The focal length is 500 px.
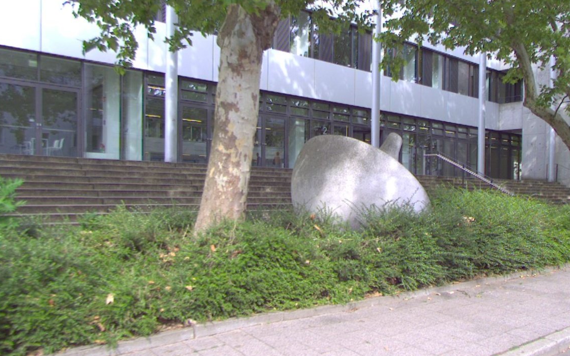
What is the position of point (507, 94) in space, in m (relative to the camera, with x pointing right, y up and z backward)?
(15.12, 5.51, -33.31)

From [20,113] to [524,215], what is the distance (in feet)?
72.5

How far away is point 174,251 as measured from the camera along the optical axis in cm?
583

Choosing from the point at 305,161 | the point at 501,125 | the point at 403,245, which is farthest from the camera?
the point at 501,125

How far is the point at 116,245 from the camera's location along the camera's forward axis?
543 cm

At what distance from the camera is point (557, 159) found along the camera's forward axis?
92.4 ft

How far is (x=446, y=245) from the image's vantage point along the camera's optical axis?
275 inches

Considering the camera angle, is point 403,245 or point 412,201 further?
point 412,201

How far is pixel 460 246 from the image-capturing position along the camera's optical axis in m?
7.08

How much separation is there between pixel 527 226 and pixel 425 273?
269 centimetres

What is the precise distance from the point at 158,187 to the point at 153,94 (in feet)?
22.0

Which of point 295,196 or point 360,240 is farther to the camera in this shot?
point 295,196

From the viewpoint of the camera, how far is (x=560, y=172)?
2829cm

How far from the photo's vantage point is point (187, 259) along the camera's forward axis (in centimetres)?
510

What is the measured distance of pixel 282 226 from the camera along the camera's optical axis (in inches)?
227

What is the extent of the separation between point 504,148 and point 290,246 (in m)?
34.7

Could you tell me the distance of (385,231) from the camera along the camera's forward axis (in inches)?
266

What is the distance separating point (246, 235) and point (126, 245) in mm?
1368

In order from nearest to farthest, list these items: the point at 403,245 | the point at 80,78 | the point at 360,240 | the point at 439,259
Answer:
the point at 360,240 < the point at 403,245 < the point at 439,259 < the point at 80,78

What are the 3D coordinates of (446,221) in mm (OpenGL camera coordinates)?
(2306, -601, -6968)

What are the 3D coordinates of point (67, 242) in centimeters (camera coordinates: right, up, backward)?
(-215, -62, -515)

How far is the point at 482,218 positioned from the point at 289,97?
14.6 metres

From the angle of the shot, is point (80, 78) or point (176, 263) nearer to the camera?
point (176, 263)
